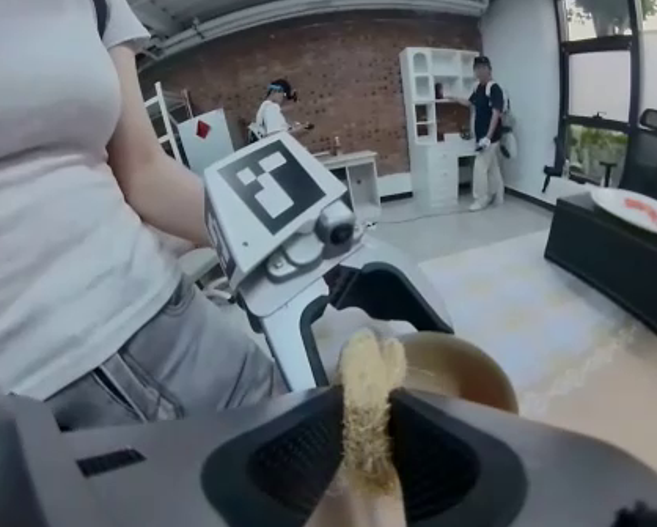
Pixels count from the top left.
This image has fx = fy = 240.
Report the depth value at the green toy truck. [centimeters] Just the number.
No green toy truck in view.
